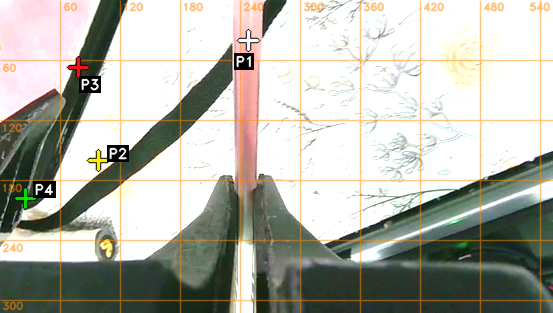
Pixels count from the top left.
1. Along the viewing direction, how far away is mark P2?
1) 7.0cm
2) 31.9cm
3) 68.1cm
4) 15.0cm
2
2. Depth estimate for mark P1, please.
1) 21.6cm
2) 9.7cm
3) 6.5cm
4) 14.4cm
2
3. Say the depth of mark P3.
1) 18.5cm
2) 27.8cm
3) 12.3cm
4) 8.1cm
2
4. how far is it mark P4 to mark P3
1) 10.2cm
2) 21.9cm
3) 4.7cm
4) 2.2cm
1
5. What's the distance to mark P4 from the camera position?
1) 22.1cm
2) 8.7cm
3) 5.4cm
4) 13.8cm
1
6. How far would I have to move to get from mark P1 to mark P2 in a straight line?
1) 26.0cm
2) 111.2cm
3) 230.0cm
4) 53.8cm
1
